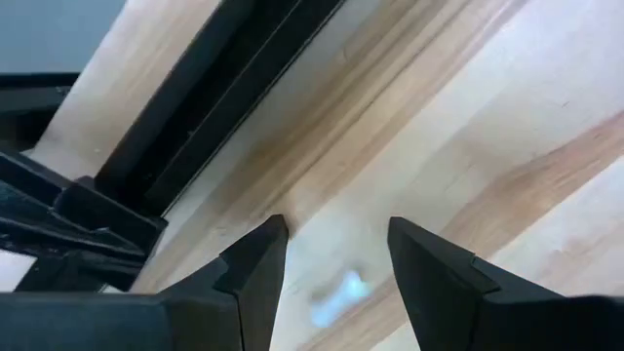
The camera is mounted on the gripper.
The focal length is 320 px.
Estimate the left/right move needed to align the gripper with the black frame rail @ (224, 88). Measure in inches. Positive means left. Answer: 1.3
